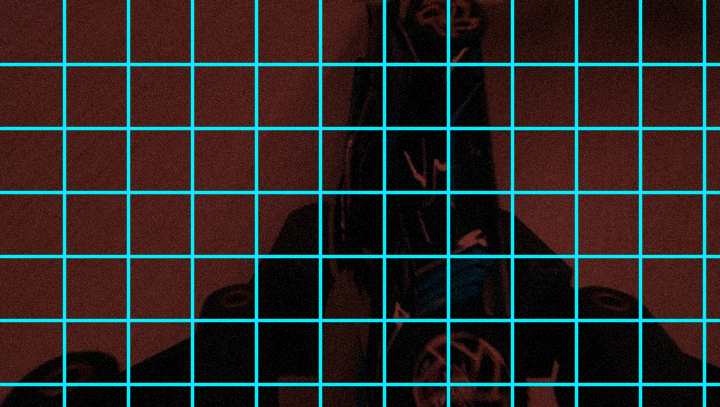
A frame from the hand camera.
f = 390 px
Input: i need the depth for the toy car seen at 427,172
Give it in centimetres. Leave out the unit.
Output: 7.6
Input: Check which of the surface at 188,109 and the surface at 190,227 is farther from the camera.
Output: surface at 188,109
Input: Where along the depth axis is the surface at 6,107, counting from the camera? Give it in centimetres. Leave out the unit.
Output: 17.4
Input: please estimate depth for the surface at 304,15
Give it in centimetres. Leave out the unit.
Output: 19.9
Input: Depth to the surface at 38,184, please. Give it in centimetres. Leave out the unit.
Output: 15.6
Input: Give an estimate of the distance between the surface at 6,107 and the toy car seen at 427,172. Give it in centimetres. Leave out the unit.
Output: 20.0
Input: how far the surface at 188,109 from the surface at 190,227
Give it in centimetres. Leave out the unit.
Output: 5.8
